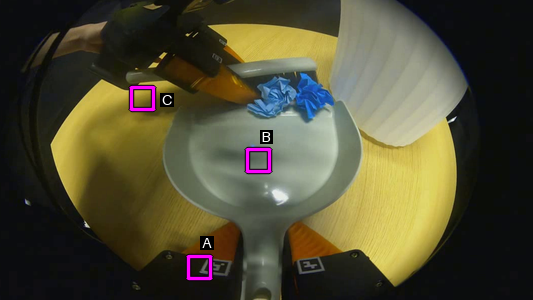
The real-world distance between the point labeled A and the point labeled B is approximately 12 centimetres.
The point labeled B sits 17 centimetres from the camera.
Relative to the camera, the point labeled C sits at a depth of 24 centimetres.
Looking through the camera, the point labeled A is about 6 centimetres away.
